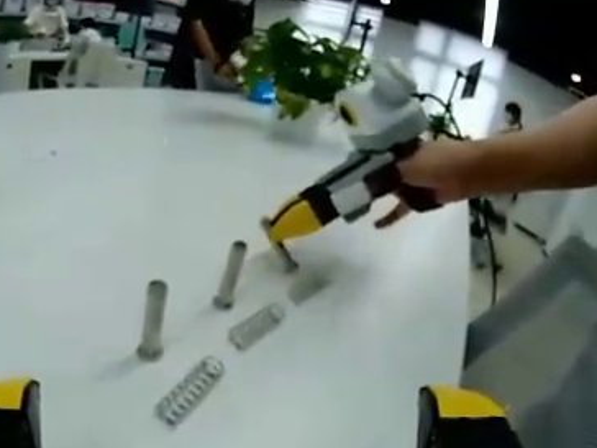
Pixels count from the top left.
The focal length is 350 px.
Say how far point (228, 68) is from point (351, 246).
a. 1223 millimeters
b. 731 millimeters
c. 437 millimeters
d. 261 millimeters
a

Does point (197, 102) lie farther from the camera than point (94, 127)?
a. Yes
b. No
a

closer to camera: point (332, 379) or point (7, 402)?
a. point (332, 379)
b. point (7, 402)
b

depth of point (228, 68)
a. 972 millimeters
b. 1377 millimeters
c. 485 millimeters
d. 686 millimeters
b

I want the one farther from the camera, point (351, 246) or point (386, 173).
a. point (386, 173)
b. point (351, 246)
b

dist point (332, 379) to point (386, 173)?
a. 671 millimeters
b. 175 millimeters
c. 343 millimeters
b

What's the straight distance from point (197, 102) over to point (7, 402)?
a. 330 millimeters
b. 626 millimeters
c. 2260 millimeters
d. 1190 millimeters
d

